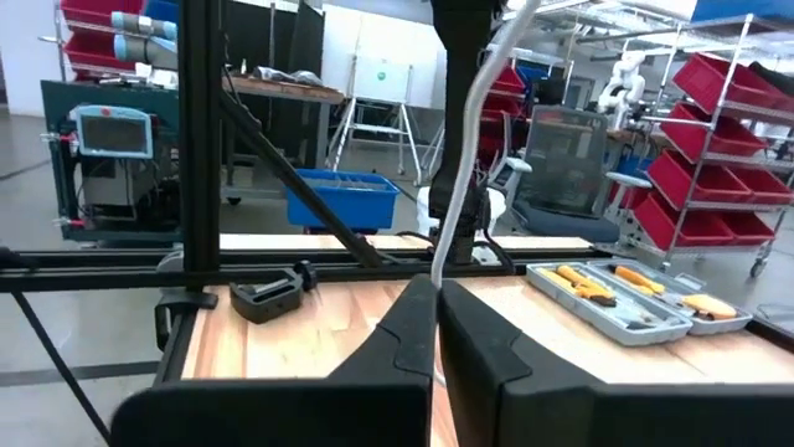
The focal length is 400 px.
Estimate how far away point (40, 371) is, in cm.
128.9
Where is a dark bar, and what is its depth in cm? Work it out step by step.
Position in the image: (194, 165)
Edges: (180, 135), (218, 135)
Size in pixels = 218 - 180 = 38 px
True size ≈ 4.0 cm
Depth = focal length × true size / size in pixels = 400 × 4.0 / 38 = 42.1 cm
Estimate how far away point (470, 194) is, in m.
0.576
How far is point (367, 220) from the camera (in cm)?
201.2
